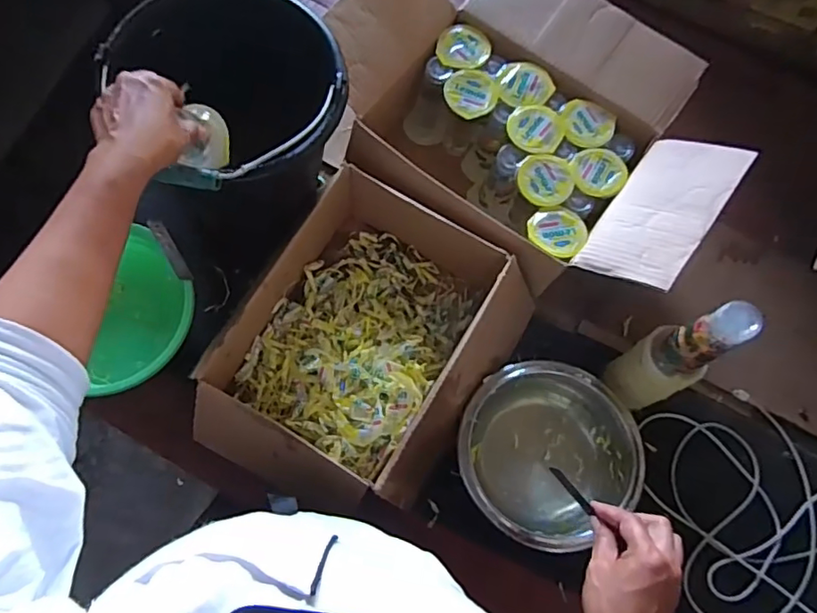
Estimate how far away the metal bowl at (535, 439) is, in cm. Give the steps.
Edges: (549, 361), (549, 553)
Real span: about 24.9 cm
Span in the image = 553 - 361 = 192 px
Focal length: about 560 px
Distance from the camera = focal length * real span / span in the image = 560 * 24.9 / 192 = 72.6 cm
